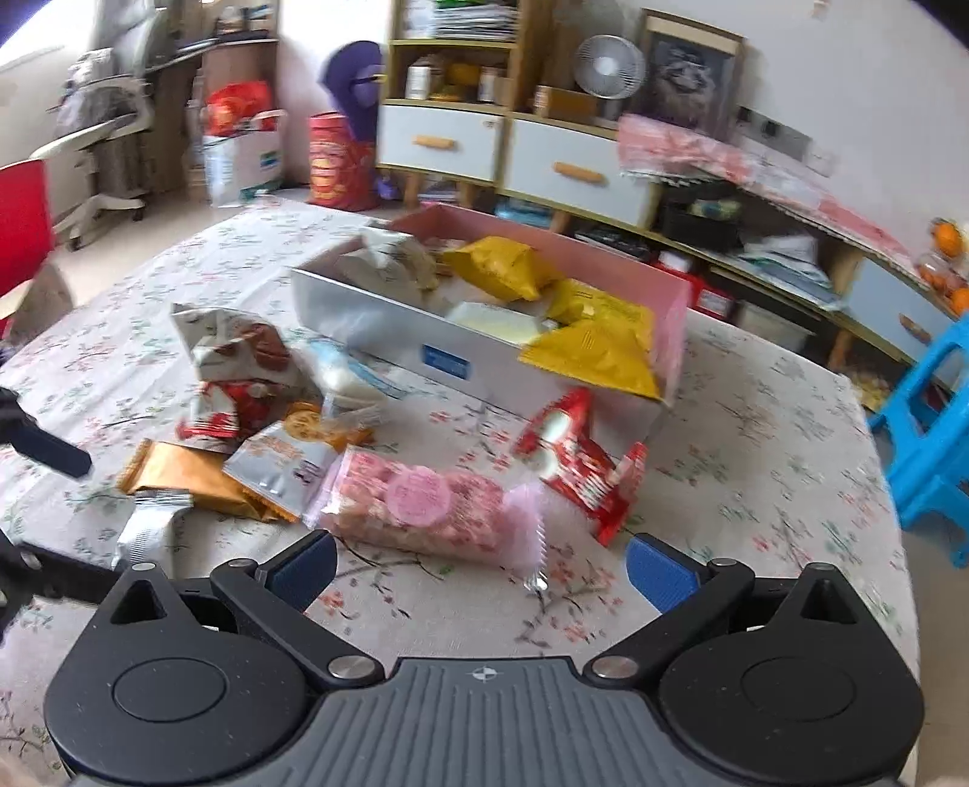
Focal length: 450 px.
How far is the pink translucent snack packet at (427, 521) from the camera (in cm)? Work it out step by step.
Actual size: about 3.5 cm
Opposite edges: (421, 553), (438, 472)
Apparent size = sqrt((438 - 421)^2 + (553 - 472)^2) = 83 px
Depth = focal length * actual size / apparent size = 450 * 3.5 / 83 = 19.0 cm
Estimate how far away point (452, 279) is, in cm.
33.4
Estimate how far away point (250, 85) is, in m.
1.131
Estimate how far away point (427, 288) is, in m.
0.320
